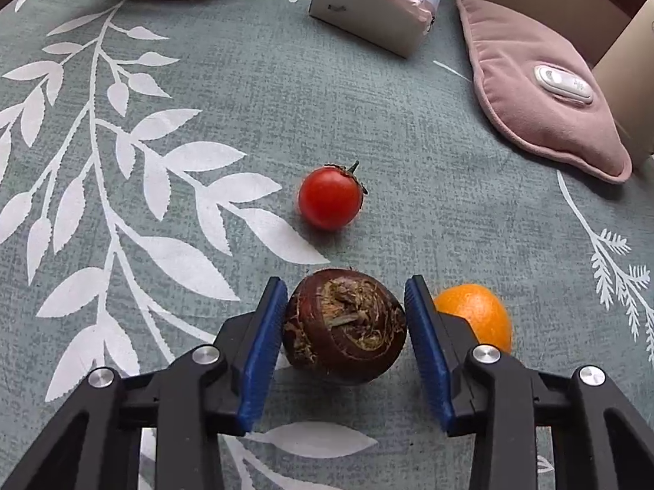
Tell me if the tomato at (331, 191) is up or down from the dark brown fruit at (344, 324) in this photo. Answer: Up.
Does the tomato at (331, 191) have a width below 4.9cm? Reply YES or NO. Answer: YES.
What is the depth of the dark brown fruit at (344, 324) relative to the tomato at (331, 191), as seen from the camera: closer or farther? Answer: Closer.
